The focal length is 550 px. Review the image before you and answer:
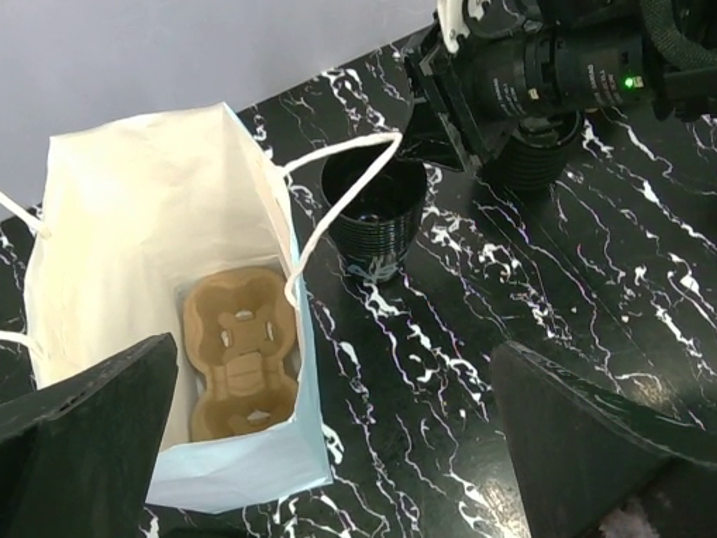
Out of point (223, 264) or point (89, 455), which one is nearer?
point (89, 455)

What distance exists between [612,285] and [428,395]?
221 mm

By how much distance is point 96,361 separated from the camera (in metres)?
0.343

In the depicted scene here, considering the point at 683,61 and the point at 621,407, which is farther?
the point at 683,61

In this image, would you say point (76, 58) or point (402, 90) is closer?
point (76, 58)

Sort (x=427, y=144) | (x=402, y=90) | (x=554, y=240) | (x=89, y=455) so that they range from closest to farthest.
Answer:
(x=89, y=455) < (x=427, y=144) < (x=554, y=240) < (x=402, y=90)

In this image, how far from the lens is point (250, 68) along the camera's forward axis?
639 mm

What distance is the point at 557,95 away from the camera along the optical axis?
1.101ft

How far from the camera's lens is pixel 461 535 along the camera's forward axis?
1.530ft

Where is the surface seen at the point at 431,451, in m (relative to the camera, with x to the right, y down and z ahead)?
(0.067, 0.166, 0.498)

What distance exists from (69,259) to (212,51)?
35.1cm

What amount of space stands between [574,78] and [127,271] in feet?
1.102

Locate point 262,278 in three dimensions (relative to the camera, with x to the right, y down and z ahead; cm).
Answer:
(-9.4, 0.9, 53.7)

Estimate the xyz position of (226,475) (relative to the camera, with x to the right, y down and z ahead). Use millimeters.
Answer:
(-76, 119, 310)

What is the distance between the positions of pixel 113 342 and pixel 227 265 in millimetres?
173

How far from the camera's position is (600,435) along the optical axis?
0.090 m

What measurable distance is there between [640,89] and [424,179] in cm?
18.9

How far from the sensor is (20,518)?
74 mm

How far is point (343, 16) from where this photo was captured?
25.58 inches

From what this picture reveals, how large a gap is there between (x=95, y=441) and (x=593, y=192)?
0.610 meters

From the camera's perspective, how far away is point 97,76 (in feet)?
1.785

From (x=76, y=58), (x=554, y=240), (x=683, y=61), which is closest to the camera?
(x=683, y=61)

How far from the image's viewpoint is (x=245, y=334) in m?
0.549
